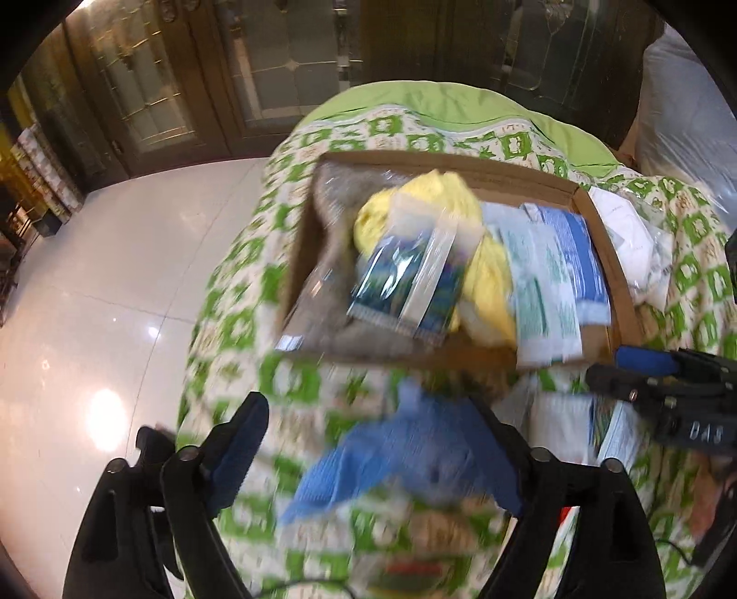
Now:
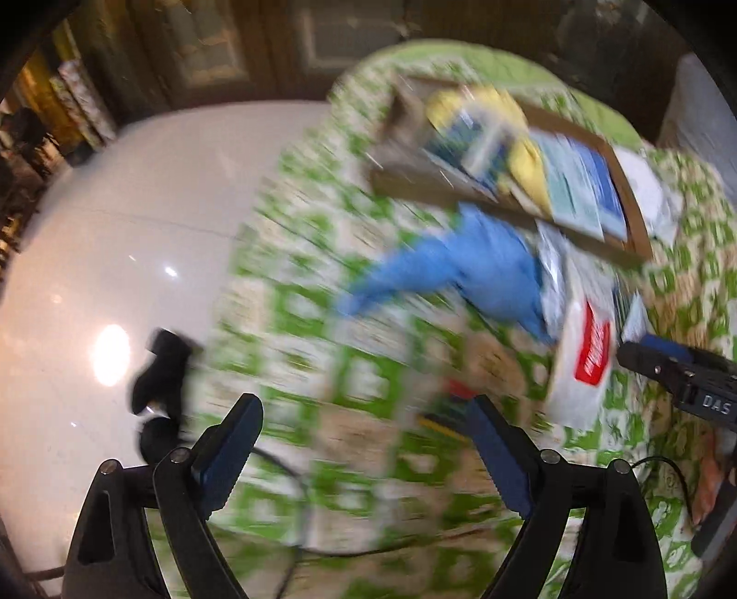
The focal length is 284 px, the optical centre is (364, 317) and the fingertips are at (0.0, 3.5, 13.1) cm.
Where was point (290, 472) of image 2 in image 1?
out of view
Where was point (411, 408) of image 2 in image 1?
[361, 582]
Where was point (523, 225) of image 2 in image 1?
[478, 374]
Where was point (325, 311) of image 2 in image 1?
[264, 519]
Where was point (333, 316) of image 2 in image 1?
[272, 523]
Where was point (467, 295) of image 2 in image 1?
[411, 481]
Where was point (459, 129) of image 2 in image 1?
[390, 260]
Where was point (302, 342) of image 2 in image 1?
[250, 544]
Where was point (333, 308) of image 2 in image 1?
[271, 515]
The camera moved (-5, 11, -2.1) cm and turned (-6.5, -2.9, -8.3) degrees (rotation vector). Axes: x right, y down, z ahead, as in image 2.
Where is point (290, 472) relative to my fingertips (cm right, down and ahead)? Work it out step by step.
In image 1: out of view, so can't triangulate
Depth ≈ 16.1 cm
Right of the camera ≈ -4.8 cm
Down from the camera ≈ 10.1 cm
Offset = (right, down, depth) − fingertips = (-4.8, 10.1, 16.1) − (0.0, 3.5, 13.1) = (-4.8, 6.6, 3.0) cm
Is that point where the fingertips would close? no
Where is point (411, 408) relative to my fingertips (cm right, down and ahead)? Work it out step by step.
In image 1: (361, 582)
Lens distortion: too large to triangulate
Depth ≈ 17.5 cm
Right of the camera ≈ 3.0 cm
Down from the camera ≈ 5.9 cm
Offset = (right, down, depth) − fingertips = (3.0, 5.9, 17.5) − (0.0, 3.5, 13.1) = (3.0, 2.4, 4.4) cm
Is that point where the fingertips would close? no
